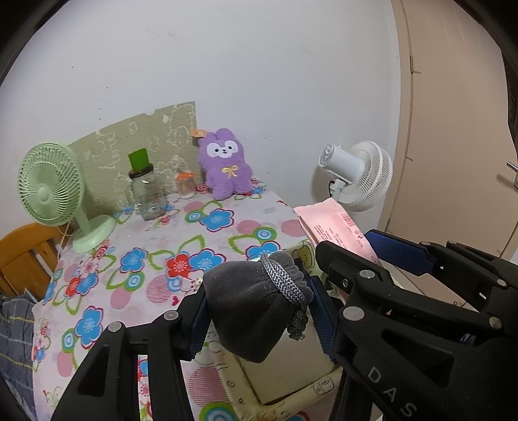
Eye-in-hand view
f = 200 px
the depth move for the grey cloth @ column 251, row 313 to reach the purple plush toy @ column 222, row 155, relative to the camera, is farther
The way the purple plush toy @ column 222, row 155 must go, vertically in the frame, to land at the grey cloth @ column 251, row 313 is down.
